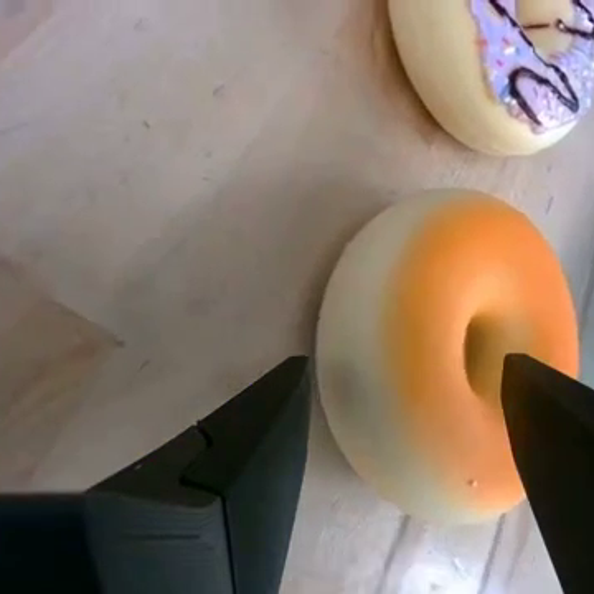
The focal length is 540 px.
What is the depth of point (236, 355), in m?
0.116
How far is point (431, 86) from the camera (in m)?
0.145
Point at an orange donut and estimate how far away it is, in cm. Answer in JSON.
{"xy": [446, 297], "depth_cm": 11.9}
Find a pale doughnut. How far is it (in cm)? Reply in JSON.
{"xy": [449, 32], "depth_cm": 13.5}
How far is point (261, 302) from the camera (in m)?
0.121
